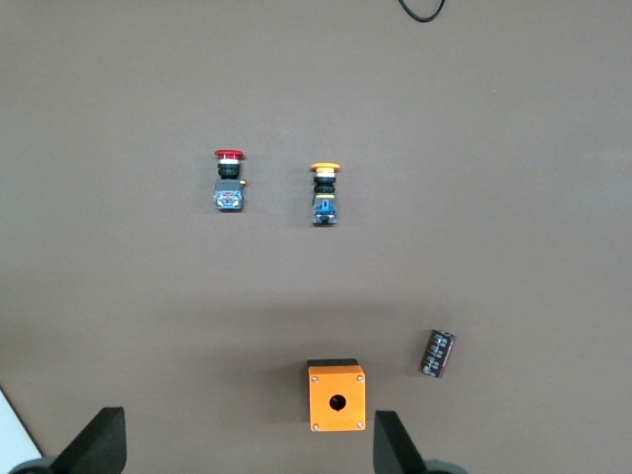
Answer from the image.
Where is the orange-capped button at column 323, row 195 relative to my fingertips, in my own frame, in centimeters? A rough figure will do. right 7 cm, up 11 cm, forward 41 cm
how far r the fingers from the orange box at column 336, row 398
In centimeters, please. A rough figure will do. 43 cm
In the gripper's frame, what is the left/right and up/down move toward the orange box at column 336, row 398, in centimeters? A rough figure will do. right 9 cm, down 16 cm
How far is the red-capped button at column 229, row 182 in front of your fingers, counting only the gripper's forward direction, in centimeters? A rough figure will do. 42 cm
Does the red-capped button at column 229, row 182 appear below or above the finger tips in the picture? above
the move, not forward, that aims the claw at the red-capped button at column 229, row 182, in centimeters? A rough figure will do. left 5 cm, up 12 cm
